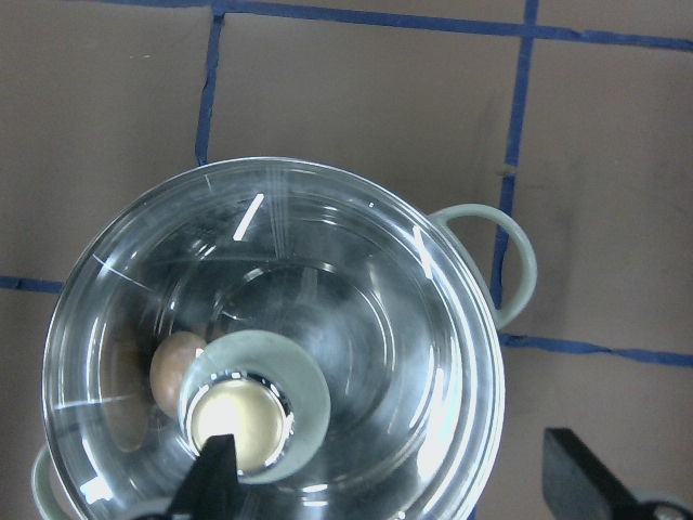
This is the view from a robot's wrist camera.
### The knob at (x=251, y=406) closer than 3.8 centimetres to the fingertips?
No.

